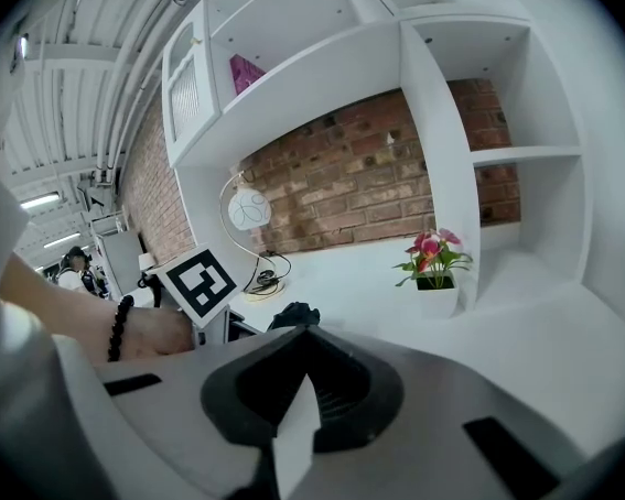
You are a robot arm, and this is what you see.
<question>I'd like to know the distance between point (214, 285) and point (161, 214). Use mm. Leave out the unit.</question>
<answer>1843</answer>
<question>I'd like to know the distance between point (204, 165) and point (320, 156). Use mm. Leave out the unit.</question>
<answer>446</answer>
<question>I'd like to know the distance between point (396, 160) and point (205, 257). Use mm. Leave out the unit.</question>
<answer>569</answer>
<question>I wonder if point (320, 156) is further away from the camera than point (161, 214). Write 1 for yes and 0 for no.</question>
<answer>0</answer>
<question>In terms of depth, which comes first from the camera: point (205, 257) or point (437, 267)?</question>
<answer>point (205, 257)</answer>
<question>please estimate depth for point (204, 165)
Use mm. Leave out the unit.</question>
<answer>531</answer>
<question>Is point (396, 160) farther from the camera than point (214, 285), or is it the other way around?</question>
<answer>point (396, 160)</answer>
